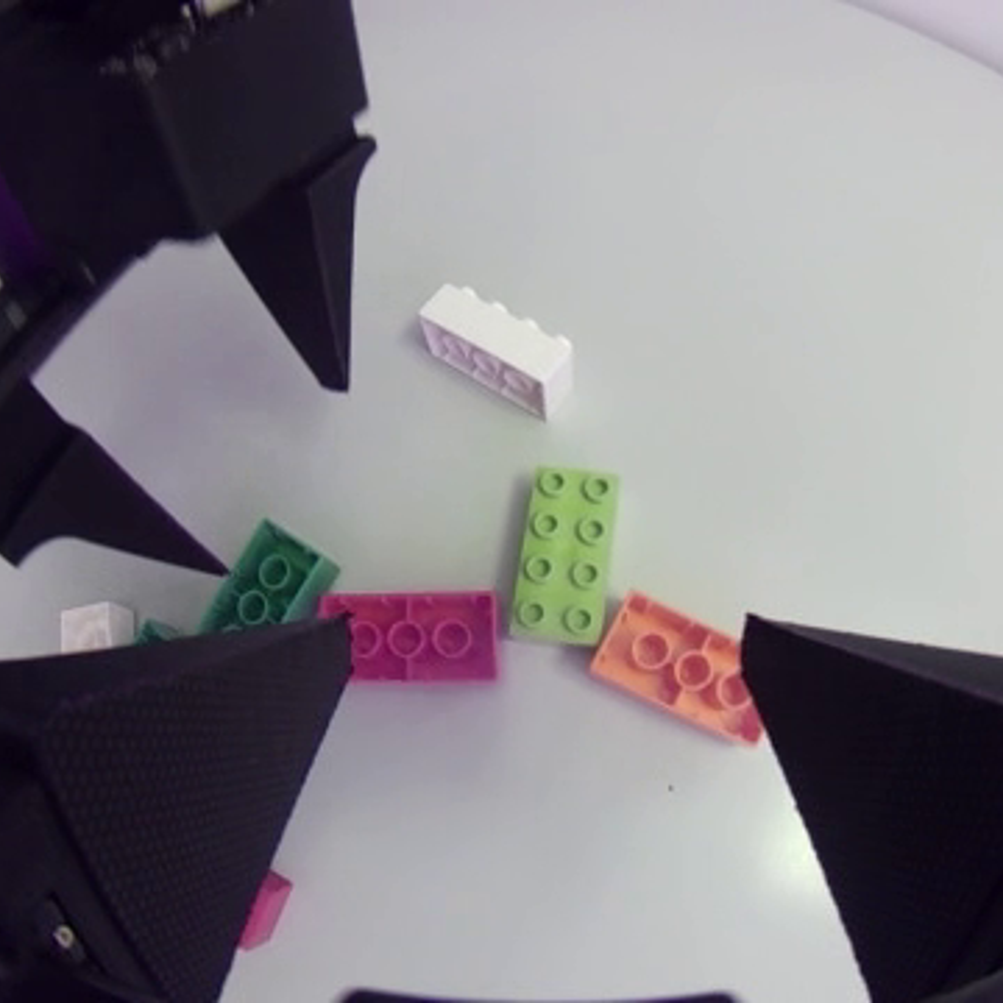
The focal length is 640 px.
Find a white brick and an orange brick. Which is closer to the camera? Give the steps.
White brick: pixel (497, 352), depth ~ 23.9 cm
Orange brick: pixel (670, 664), depth ~ 20.4 cm
Compare the depths: 20.4 < 23.9
Closer to the camera: orange brick
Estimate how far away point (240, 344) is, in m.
0.285
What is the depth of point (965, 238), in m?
0.299
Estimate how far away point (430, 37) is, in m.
0.397
